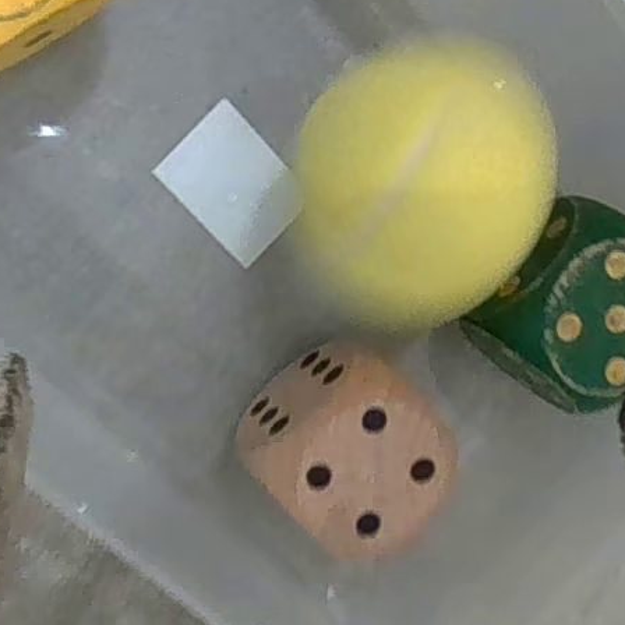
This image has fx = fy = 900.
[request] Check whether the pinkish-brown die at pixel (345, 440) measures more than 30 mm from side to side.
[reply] yes
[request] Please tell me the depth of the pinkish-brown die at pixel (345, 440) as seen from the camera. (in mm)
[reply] 255
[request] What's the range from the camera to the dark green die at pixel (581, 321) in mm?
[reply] 263
